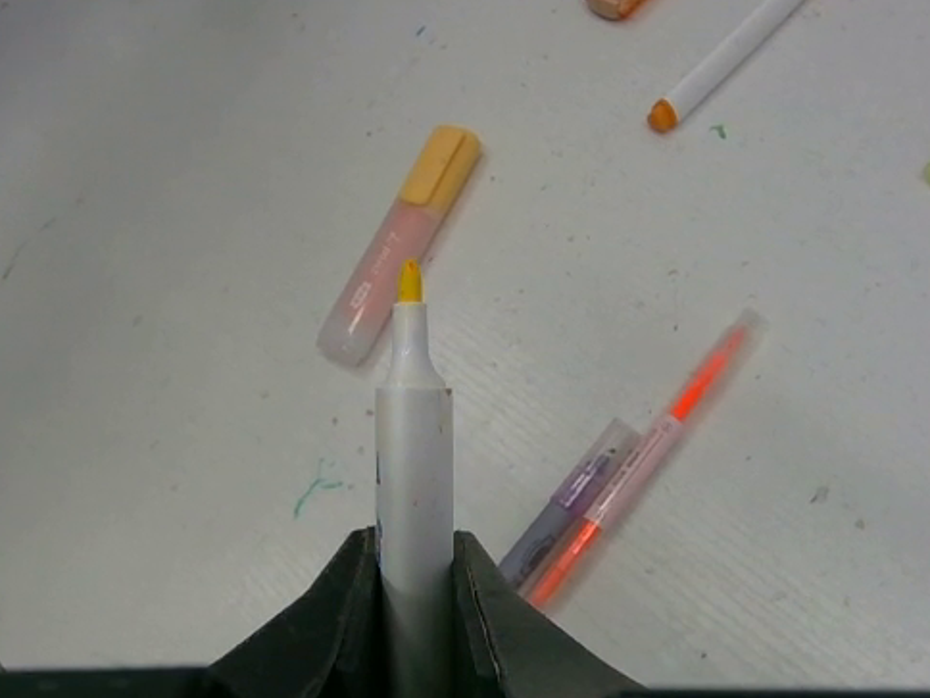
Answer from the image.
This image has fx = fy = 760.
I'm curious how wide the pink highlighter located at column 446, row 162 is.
2 centimetres.
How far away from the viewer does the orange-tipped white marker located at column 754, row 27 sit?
32 centimetres.
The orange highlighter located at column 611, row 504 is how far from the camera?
27 centimetres.
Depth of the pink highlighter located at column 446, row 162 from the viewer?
33 centimetres.
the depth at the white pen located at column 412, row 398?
12 centimetres.
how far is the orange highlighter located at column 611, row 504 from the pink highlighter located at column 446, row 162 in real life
16 centimetres.
